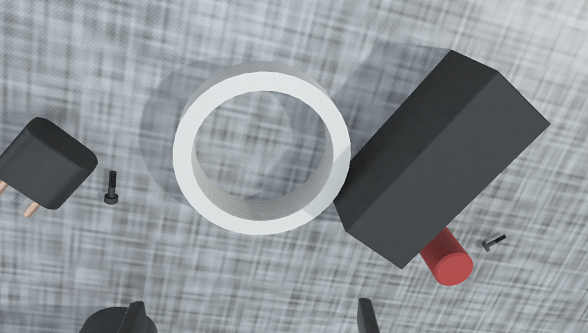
Operator: The cylinder at (447, 259): more than 20 inches from the lens or not?
Robot: No.
Operator: Which is closer to where the photo was taken from, the bolt at (111, 189) or the block at (435, 157)?
Robot: The block.
Operator: Measure the straight-line distance from the cylinder at (447, 259) to the block at (435, 157).
Robot: 3.2 inches.
